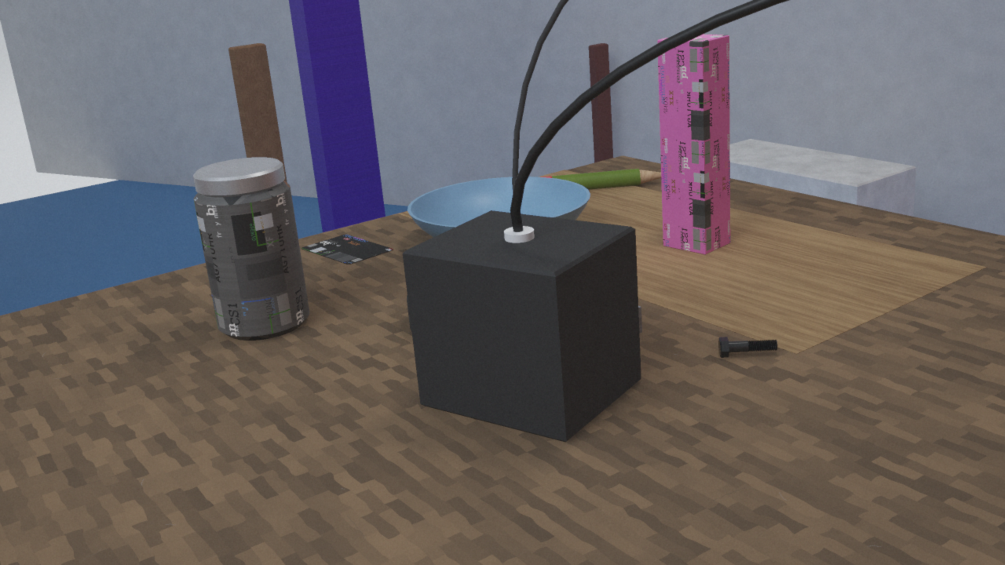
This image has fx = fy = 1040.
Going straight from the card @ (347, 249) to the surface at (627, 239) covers 0.438m.
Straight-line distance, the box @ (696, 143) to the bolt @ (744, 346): 0.242m.
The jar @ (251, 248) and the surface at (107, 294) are 0.242m apart.
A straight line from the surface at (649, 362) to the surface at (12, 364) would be 0.494m long.
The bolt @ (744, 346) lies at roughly 0.713m from the camera.
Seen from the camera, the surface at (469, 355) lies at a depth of 0.643m.
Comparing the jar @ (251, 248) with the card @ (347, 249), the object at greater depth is the card.
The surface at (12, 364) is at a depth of 0.811m.
